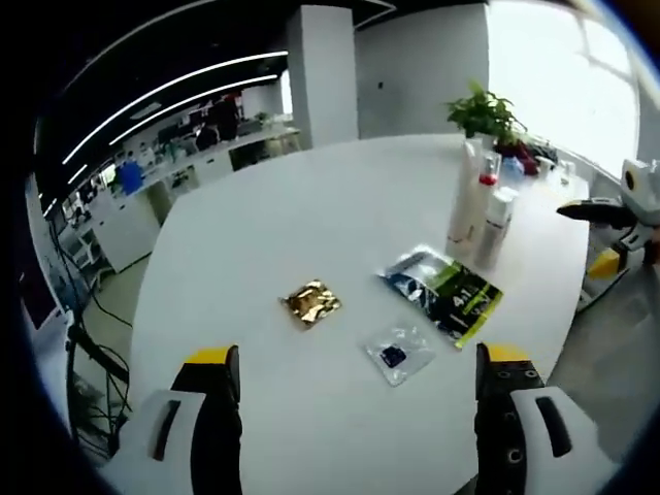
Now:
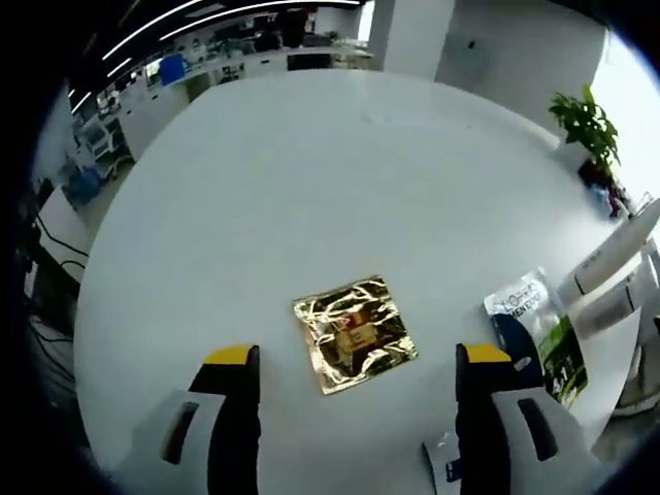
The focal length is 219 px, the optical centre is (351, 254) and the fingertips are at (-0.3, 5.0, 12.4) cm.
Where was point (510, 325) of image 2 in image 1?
[400, 277]
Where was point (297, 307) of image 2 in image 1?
[280, 300]
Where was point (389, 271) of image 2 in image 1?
[322, 275]
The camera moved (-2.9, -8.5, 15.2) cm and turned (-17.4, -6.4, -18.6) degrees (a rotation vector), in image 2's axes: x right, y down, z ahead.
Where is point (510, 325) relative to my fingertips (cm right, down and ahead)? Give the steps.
In image 1: (400, 277)
Lens distortion: too large to triangulate
Depth by eye ≈ 13.5 cm
Right of the camera ≈ 12.9 cm
Down from the camera ≈ 5.7 cm
From the fingertips = (right, down, depth) − fingertips = (12.9, 5.7, 13.5) − (-0.3, 5.0, 12.4) = (13.2, 0.7, 1.1) cm
If I closed now, would that point be between the fingertips? no
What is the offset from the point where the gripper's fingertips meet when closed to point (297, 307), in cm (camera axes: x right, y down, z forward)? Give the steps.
In image 1: (280, 300)
Lens distortion: small
With the camera's turn undone = (280, 300) rotated by (17.4, 6.4, 18.6) degrees = (306, 213)
Disparity in y = 213 − 307 = -94 px
Pixels from centre = 213 − 254 = -41 px
Depth = (focal length × move down − pixels from centre × move ahead) / disparity = (219 × (-8.5) − (-41) × 15.2) / (-94) = (-1861.5 − (-623.2)) / (-94) = -1238.3 / (-94) = 13.2 cm
Right of the camera ≈ -3.4 cm
Down from the camera ≈ 3.4 cm
From the fingertips = (right, down, depth) − fingertips = (-3.4, 3.4, 13.2) − (-0.3, 5.0, 12.4) = (-3.1, -1.6, 0.8) cm
If I closed now, would that point be between the fingertips? maybe
